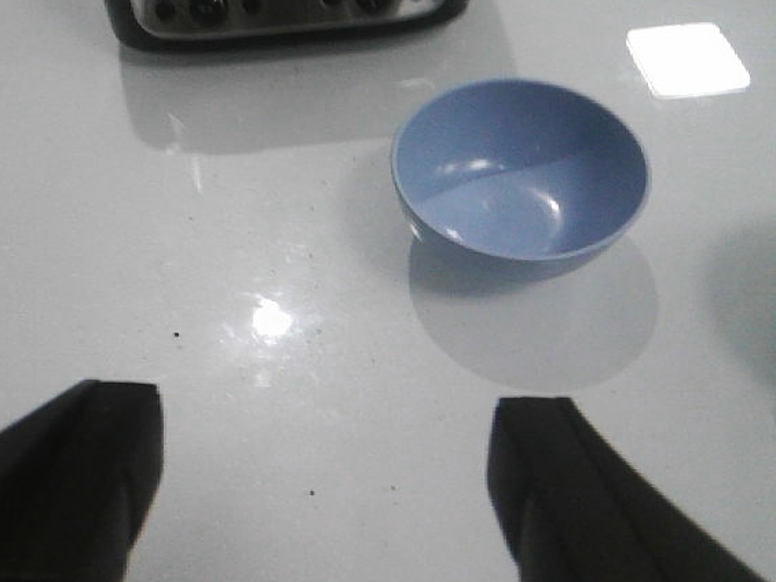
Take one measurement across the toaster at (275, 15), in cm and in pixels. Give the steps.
Real size ≈ 24.5 cm
Edge pixels: (109, 15), (456, 15)
Apparent size = 456 − 109 = 347 px
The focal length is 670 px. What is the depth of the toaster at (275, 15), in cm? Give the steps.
Distance = focal length × real size ÷ apparent size = 670 × 24.5 ÷ 347 = 47.3 cm
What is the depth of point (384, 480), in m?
0.322
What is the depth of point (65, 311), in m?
0.383
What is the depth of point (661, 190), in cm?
41.7
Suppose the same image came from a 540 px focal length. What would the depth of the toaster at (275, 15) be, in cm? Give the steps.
Distance = focal length × real size ÷ apparent size = 540 × 24.5 ÷ 347 = 38.1 cm
